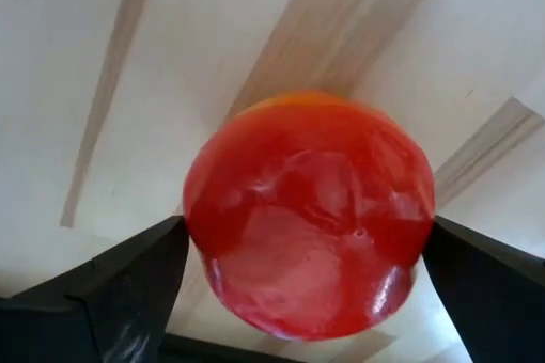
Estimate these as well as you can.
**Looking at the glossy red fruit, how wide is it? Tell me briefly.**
Close to 6.6 cm.

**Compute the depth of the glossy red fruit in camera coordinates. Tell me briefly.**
Estimated at 8.2 cm.

